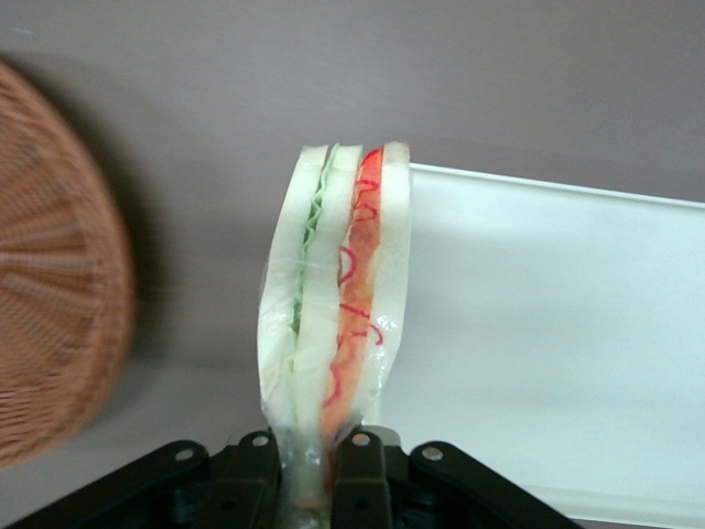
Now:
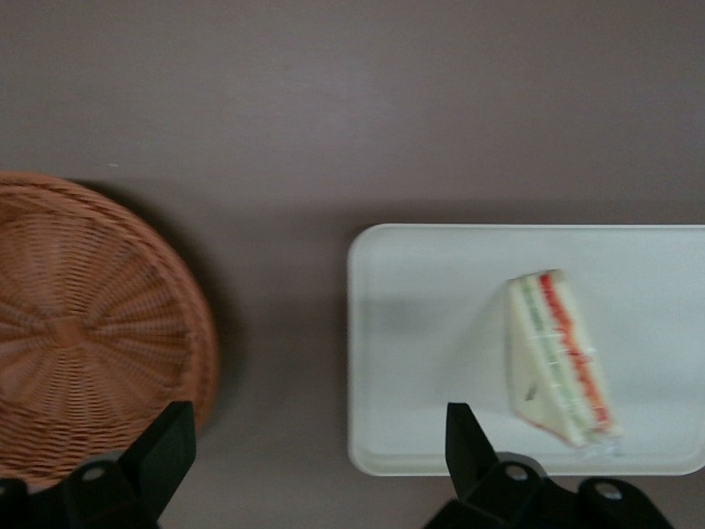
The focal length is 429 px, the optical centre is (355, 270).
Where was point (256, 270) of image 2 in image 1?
[206, 203]
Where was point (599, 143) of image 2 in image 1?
[679, 87]
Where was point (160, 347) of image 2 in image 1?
[64, 292]
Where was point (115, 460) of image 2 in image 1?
on the gripper
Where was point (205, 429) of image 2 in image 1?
[118, 409]
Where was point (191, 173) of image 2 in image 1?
[130, 56]
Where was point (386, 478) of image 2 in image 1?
hidden
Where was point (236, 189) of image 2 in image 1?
[190, 86]
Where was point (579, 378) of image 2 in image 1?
moved
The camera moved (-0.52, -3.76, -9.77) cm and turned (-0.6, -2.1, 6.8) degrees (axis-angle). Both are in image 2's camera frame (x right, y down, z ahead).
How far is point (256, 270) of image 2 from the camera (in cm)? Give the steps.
In image 1: (206, 203)
Lens distortion: small
Without the rotation = (206, 203) rotated by (0.6, 2.1, -6.8) degrees = (216, 216)
Disparity in y = 216 - 270 = -54 px
Pixels from centre = 216 - 270 = -54 px
Depth = (focal length * move down - pixels from centre * move ahead) / disparity = (429 * (-3.76) - (-54) * (-9.77)) / (-54) = (-1613.04 - 527.58) / (-54) = -2140.62 / (-54) = 39.6 cm
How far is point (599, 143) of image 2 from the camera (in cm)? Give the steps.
In image 1: (679, 87)
Lens distortion: small
Without the rotation = (679, 87) rotated by (0.6, 2.1, -6.8) degrees = (681, 37)
Disparity in y = 37 - 143 = -106 px
Pixels from centre = 37 - 270 = -233 px
Depth = (focal length * move down - pixels from centre * move ahead) / disparity = (429 * (-3.76) - (-233) * (-9.77)) / (-106) = (-1613.04 - 2276.41) / (-106) = -3889.45 / (-106) = 36.7 cm
